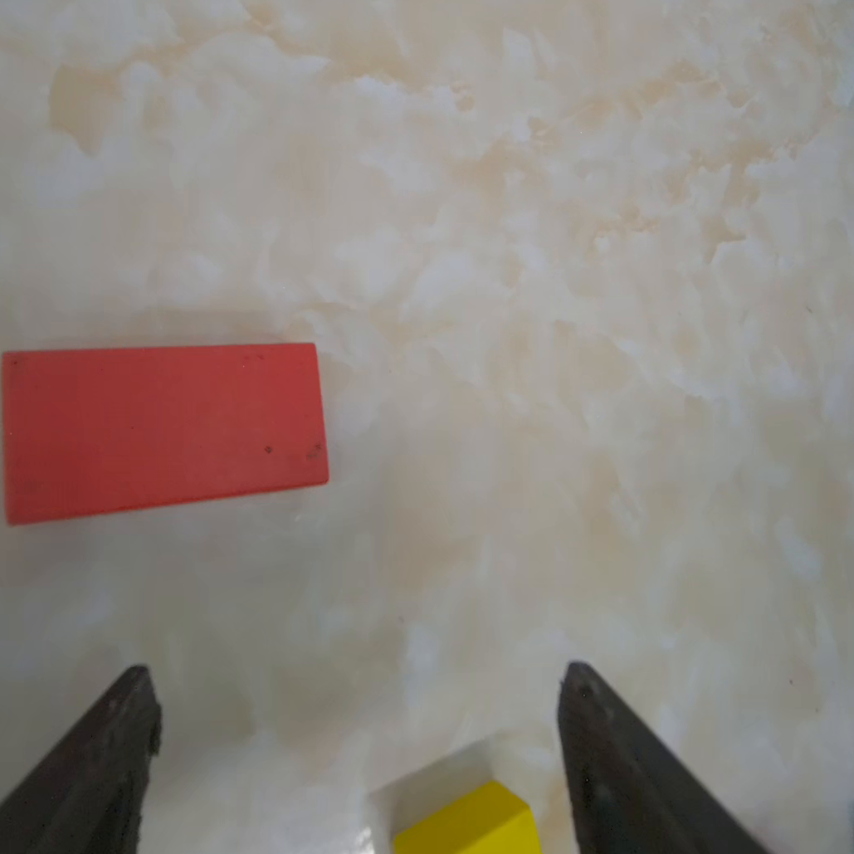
What two moves in the plane perpendicular to the gripper's axis would put the TCP in line with the yellow brick seen at x=470, y=836? No need to be exact.
It needs 1 inch right and 2 inches down.
What's the camera's distance to the yellow brick seen at x=470, y=836? No need to be exact.
Somewhere near 5 inches.
